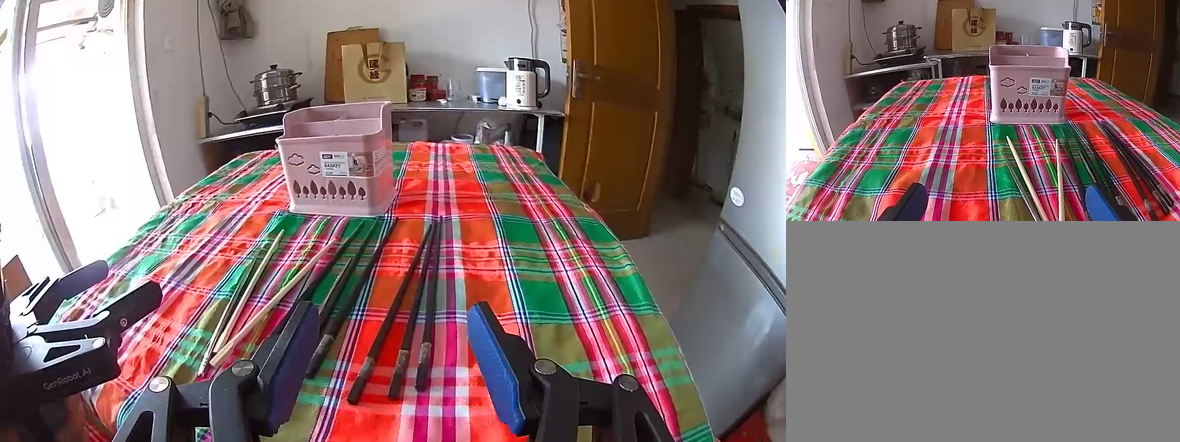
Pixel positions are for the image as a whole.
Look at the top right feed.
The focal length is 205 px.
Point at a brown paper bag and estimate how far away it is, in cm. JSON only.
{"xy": [973, 29], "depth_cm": 131.1}
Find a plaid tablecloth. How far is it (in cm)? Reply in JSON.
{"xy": [930, 154], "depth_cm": 28.8}
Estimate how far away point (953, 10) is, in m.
1.215
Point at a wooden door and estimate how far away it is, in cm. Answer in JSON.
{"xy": [1126, 27], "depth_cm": 126.8}
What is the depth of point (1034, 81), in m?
0.351
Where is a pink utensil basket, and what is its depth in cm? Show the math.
Location: (1028, 87)
Edge pixels: (990, 84), (1067, 84)
Size in the image = 1067 - 990 = 77 px
Real size ≈ 13.8 cm
Distance from the camera = focal length · real size / size in the image = 205 · 13.8 / 77 = 36.7 cm
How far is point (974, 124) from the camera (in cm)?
36.8
